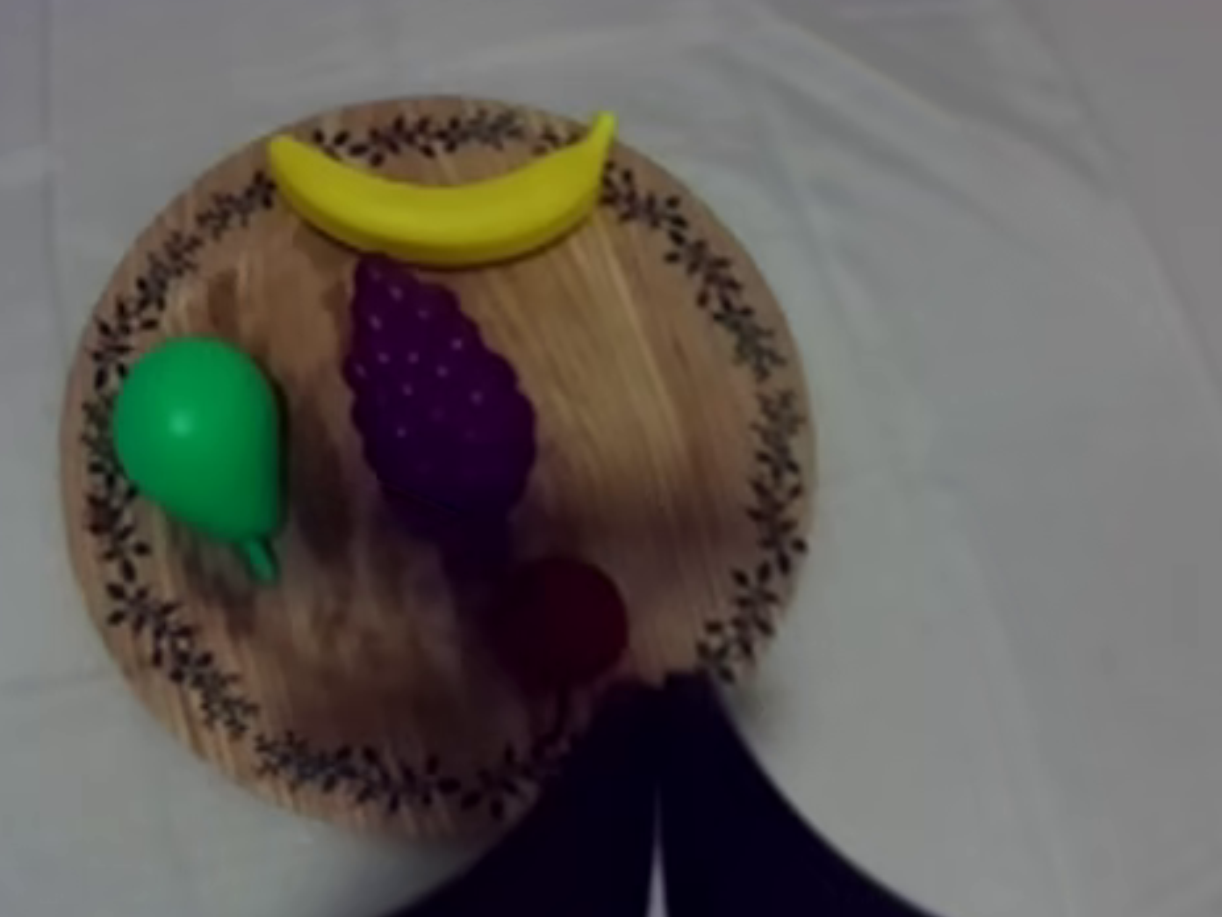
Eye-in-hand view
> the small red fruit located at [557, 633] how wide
0.046m
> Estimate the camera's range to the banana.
I'd say 0.383m.
